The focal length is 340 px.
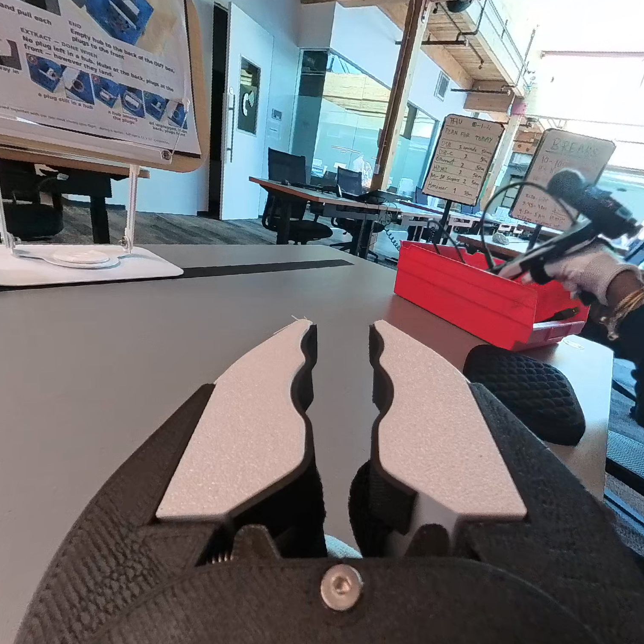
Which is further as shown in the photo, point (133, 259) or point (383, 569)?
point (133, 259)

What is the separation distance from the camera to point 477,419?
0.256ft

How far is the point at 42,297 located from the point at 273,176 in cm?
307.1

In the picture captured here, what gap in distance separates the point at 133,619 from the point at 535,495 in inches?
2.68

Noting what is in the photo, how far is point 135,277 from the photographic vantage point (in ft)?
1.65

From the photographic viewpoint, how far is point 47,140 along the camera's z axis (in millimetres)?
423

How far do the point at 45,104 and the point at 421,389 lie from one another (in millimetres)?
528

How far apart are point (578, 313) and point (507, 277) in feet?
0.51

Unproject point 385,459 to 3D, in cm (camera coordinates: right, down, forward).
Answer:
(1.4, 2.9, 7.0)

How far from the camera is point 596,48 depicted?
4.73 meters

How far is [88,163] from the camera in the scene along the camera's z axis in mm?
1482

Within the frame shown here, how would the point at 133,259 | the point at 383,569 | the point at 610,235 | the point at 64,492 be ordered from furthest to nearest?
1. the point at 133,259
2. the point at 610,235
3. the point at 64,492
4. the point at 383,569

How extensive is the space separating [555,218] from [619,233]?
3.691 ft

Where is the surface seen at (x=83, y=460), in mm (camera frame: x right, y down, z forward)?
(-141, 84, 210)

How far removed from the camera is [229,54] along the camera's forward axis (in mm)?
4535

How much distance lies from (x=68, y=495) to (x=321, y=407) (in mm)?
176

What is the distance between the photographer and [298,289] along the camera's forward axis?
1.974ft

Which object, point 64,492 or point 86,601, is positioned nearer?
point 86,601

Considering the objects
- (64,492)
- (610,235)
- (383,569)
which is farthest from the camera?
(610,235)

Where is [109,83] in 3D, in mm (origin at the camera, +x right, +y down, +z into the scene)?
(-251, -283, 461)

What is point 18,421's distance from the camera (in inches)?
9.12

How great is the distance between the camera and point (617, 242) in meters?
2.17
